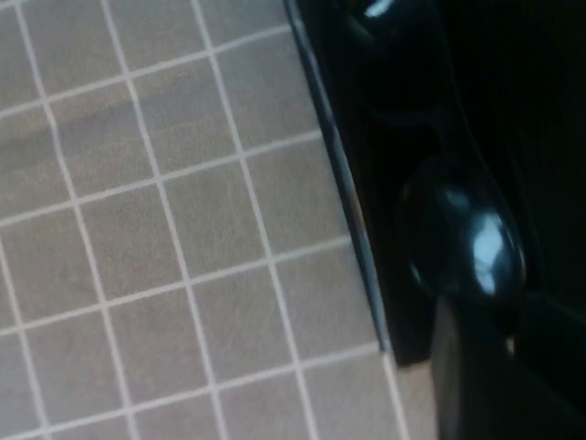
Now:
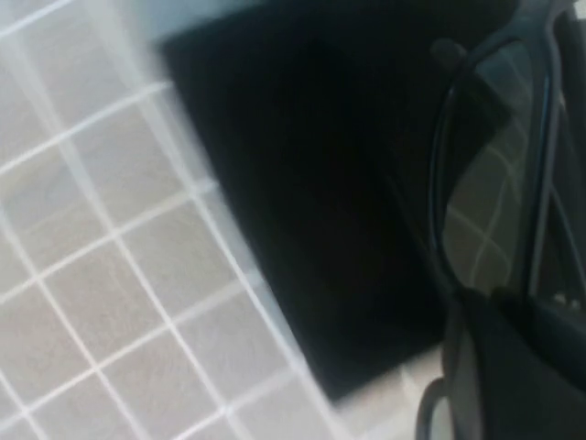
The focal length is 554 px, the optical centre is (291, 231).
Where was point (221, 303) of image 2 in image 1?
[325, 253]
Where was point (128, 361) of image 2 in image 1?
[219, 285]
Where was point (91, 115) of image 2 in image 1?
[251, 37]
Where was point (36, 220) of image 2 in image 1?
[172, 123]
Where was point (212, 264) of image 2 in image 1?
[327, 212]
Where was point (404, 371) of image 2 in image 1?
hidden
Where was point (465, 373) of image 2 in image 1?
on the gripper
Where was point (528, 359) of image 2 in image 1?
on the gripper
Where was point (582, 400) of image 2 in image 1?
on the gripper
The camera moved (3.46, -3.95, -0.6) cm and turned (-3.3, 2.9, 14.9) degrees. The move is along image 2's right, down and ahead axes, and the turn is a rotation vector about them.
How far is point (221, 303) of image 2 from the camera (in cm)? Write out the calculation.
In image 1: (325, 253)
Lens distortion: small
Without the rotation = (325, 253) rotated by (3.3, -2.9, -14.9) degrees = (298, 216)
Shift in y = 216 − 303 = -87 px
Pixels from centre = 216 − 231 = -15 px
Depth = (focal length × move down − pixels from centre × move ahead) ÷ shift = (554 × (-3.95) − (-15) × (-0.6)) ÷ (-87) = (-2188.3 − 9) ÷ (-87) = -2197.3 ÷ (-87) = 25.3 cm
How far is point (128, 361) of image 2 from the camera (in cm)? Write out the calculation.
In image 1: (219, 285)
Lens distortion: small
Without the rotation = (219, 285) rotated by (3.3, -2.9, -14.9) degrees = (203, 274)
Shift in y = 274 − 361 = -87 px
Pixels from centre = 274 − 231 = 43 px
Depth = (focal length × move down − pixels from centre × move ahead) ÷ shift = (554 × (-3.95) − 43 × (-0.6)) ÷ (-87) = (-2188.3 − (-25.8)) ÷ (-87) = -2162.5 ÷ (-87) = 24.9 cm
